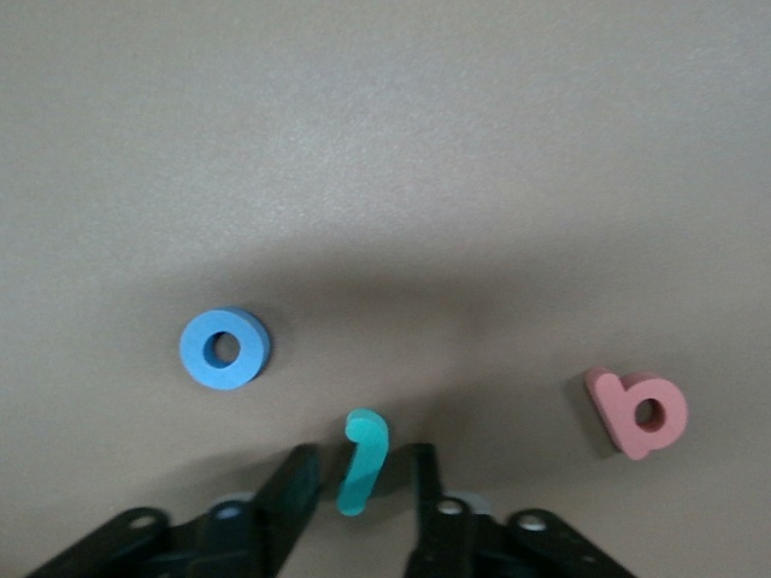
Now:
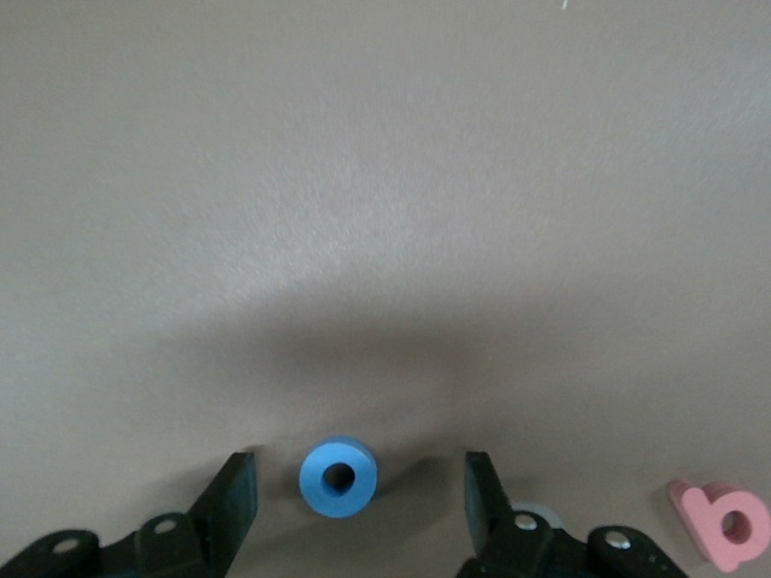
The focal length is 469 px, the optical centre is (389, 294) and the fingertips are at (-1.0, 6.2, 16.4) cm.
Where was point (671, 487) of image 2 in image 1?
[588, 374]
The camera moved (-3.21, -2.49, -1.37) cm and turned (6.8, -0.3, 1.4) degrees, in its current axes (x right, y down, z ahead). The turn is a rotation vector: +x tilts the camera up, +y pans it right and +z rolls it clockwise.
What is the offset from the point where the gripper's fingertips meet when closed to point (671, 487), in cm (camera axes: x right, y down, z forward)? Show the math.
In image 1: (588, 374)
Lens distortion: small
Without the rotation = (588, 374) rotated by (-6.8, 0.3, -1.4) degrees = (599, 428)
Shift in x = 599 - 671 = -72 px
Pixels from centre = 599 - 389 = 210 px
Depth = (focal length * move right - pixels from centre * move ahead) / shift = (469 * (-3.21) - 210 * (-1.37)) / (-72) = (-1505.49 - (-287.7)) / (-72) = -1217.79 / (-72) = 16.9 cm
Right of the camera = (x - centre x) * depth / focal length = (671 - 389) * 16.9 / 469 = 10.2 cm
Down from the camera = (y - centre y) * depth / focal length = (487 - 294) * 16.9 / 469 = 7.0 cm
Offset = (right, down, depth) - fingertips = (10.2, 7.0, 16.9) - (-1.0, 6.2, 16.4) = (11.2, 0.8, 0.5) cm
Between the fingers? no
